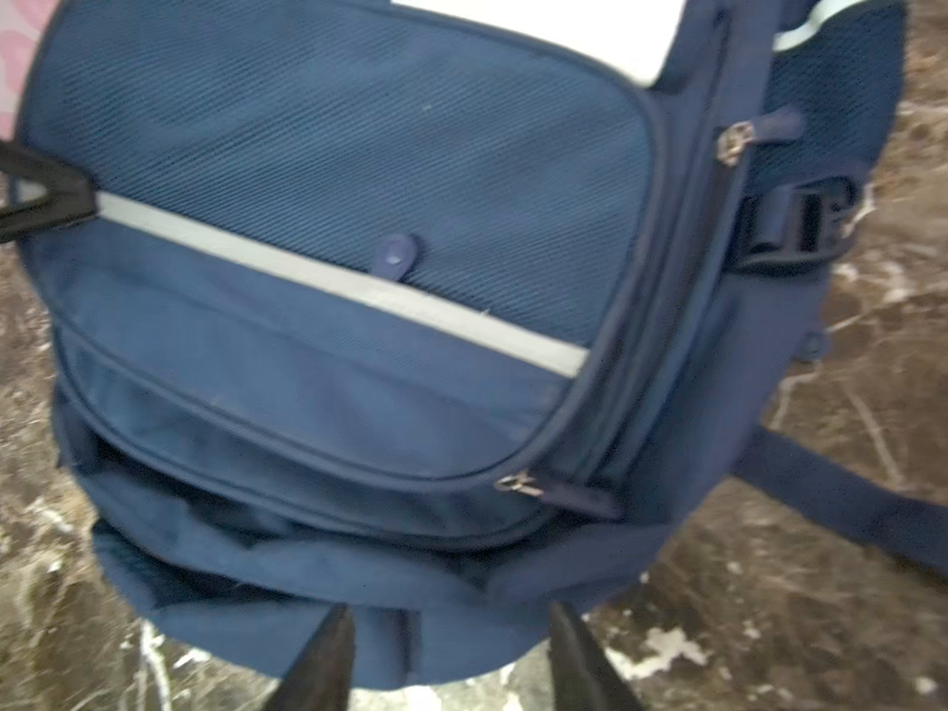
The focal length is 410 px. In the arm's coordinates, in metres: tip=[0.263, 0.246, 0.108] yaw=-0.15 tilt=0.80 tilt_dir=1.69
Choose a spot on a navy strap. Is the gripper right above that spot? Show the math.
Navy strap: pixel (889, 526)
Spot straight below the gripper: (482, 563)
Offset right in the image ≈ 0.149 m
Offset up in the image ≈ 0.008 m
Image right, in the arm's axes = (cos(yaw), sin(yaw)) = (cos(-0.15), sin(-0.15)) = (0.989, -0.149)
Image up, in the arm's axes = (-sin(yaw), cos(yaw)) = (0.149, 0.989)
Move = offset right × image right + offset up × image up = 0.149 × (0.989, -0.149) + 0.008 × (0.149, 0.989) = (0.149, -0.014) m
Target = tip + move = (0.263, 0.246) + (0.149, -0.014) = (0.412, 0.232) m
Length of the move = √(0.149² + (-0.014)²) = 0.150 m
Lined up (within 0.02 m)? 0.150 ≥ 0.02, so no
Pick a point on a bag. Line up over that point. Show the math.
Bag: pixel (432, 296)
Spot straight below the gripper: (482, 563)
Offset right in the image ≈ -0.008 m
Offset up in the image ≈ 0.080 m
Image right, in the arm's axes = (cos(yaw), sin(yaw)) = (cos(-0.15), sin(-0.15)) = (0.989, -0.149)
Image up, in the arm's axes = (-sin(yaw), cos(yaw)) = (0.149, 0.989)
Move = offset right × image right + offset up × image up = -0.008 × (0.989, -0.149) + 0.080 × (0.149, 0.989) = (0.004, 0.080) m
Target = tip + move = (0.263, 0.246) + (0.004, 0.080) = (0.267, 0.326) m
Length of the move = √(0.004² + 0.080²) = 0.080 m
Already lined up (within 0.02 m)? 0.080 ≥ 0.02, so no
